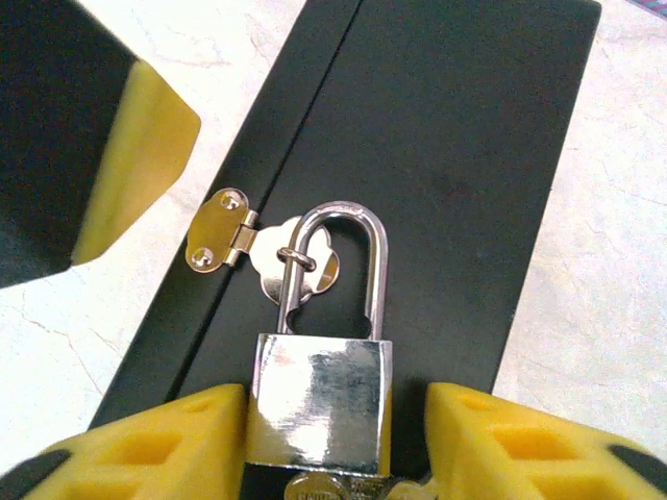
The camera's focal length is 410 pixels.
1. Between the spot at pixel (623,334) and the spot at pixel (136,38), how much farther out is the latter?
5.9 cm.
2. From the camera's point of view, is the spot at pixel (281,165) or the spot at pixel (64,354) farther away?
The spot at pixel (64,354).
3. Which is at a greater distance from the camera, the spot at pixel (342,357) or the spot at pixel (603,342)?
The spot at pixel (603,342).
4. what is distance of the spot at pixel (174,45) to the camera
32.9 cm.
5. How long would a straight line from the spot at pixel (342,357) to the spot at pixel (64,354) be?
26.2 cm.
